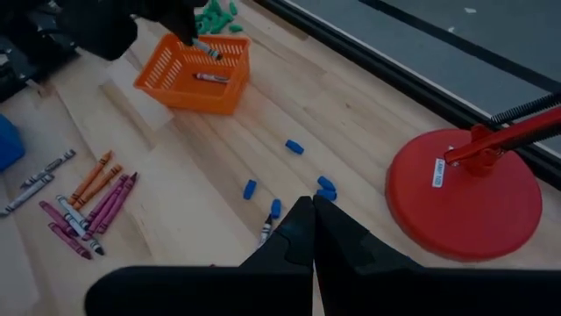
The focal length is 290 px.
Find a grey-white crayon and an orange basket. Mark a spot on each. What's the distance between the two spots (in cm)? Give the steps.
Grey-white crayon: pixel (39, 184), depth: about 42.9 cm
Orange basket: pixel (166, 80), depth: about 46.2 cm
Offset across the image: about 24.6 cm
Depth offset = 46.2 - 42.9 = 3.3 cm
Distance = sqrt(offset across the image^2 + depth offset^2) = sqrt(24.6^2 + 3.3^2) = 24.8 cm
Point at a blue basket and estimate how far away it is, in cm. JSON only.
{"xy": [12, 152], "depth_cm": 45.2}
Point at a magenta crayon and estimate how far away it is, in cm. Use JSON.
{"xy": [47, 207], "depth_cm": 40.9}
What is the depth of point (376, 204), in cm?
33.2
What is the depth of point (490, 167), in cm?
27.5
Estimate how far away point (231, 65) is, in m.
0.464
